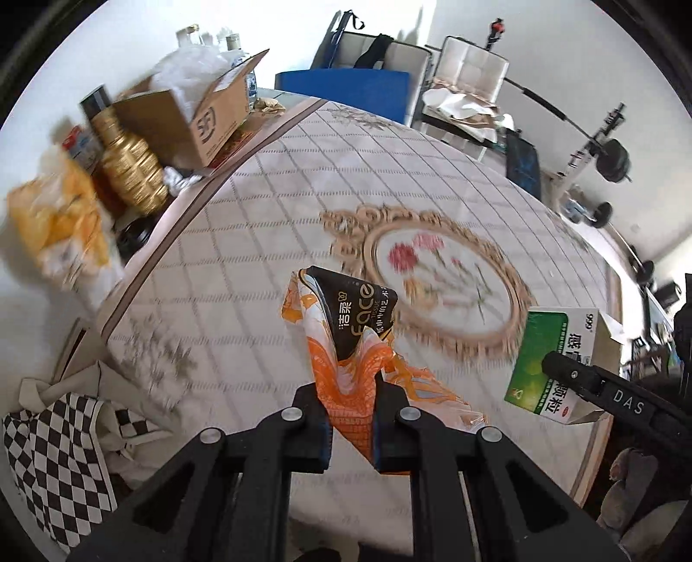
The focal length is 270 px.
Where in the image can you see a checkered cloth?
(52, 450)

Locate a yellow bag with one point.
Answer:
(56, 225)

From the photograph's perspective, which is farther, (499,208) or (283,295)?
(499,208)

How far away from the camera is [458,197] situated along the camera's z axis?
0.423 m

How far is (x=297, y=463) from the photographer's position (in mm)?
63

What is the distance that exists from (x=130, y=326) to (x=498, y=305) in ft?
1.775

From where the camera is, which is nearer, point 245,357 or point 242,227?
point 245,357

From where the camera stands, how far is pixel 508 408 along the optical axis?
29.1cm

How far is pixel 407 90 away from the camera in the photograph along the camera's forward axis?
0.719 meters

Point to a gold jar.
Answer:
[129,169]

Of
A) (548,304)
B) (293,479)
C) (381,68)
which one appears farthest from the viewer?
(381,68)

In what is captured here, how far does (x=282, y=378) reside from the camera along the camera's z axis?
289 millimetres

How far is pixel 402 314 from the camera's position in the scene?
0.331 meters

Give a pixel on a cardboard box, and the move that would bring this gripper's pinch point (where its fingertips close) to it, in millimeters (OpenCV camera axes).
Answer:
[198,118], offset (-218, -291, 150)

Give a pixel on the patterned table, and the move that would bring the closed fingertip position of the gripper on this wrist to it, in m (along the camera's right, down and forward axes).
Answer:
(268, 241), offset (-0.110, -0.107, 0.224)

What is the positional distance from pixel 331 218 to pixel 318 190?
0.198 feet

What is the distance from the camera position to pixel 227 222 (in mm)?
363

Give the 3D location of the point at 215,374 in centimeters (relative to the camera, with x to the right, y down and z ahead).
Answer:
(-15.9, 9.7, 28.2)

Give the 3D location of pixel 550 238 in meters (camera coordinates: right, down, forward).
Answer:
(0.411, -0.113, 0.418)

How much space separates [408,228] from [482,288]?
14.2cm

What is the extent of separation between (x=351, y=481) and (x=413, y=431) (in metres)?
0.251

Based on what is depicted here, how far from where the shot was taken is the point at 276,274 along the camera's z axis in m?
0.338
